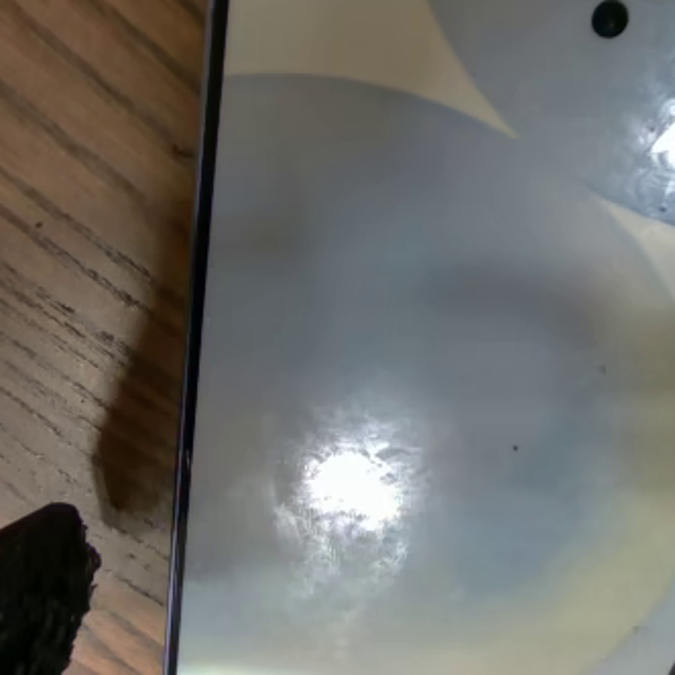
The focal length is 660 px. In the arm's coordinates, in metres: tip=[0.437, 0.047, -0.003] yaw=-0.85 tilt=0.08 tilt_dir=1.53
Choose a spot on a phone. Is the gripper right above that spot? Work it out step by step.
Phone: pixel (584, 167)
Going straight down, the gripper lands at: (405, 543)
Gap right in the image ≈ 0.020 m
Gap up in the image ≈ 0.054 m
Image right, in the arm's axes = (cos(yaw), sin(yaw)) = (cos(-0.85), sin(-0.85)) = (0.660, -0.751)
Image up, in the arm's axes = (-sin(yaw), cos(yaw)) = (0.751, 0.660)
Move = gap right × image right + gap up × image up = 0.020 × (0.660, -0.751) + 0.054 × (0.751, 0.660) = (0.054, 0.021) m
New position = tip + move = (0.437, 0.047) + (0.054, 0.021) = (0.491, 0.068) m
Length of the move = √(0.054² + 0.021²) = 0.058 m
Lined up (within 0.02 m)? 0.058 ≥ 0.02, so no
